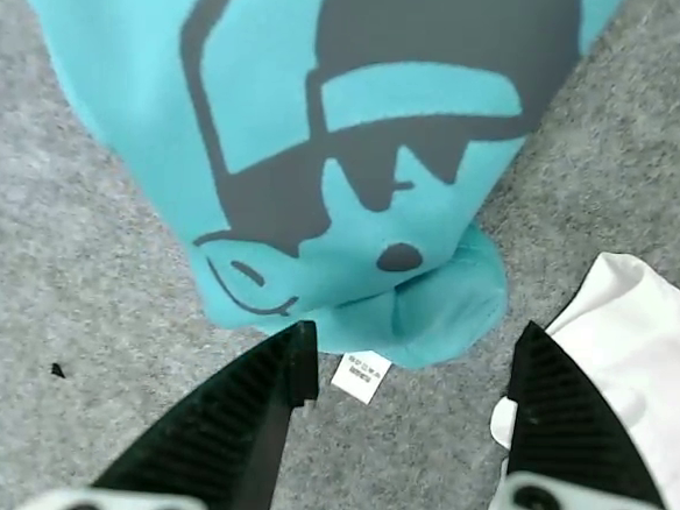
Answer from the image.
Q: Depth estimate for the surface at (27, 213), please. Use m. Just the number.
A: 0.154
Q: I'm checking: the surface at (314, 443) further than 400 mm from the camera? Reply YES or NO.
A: NO.
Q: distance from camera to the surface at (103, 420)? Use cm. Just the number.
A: 18.0
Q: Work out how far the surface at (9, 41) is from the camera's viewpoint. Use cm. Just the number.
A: 13.8
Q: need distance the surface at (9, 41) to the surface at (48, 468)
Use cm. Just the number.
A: 14.3
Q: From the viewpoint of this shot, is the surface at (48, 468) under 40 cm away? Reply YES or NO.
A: YES.
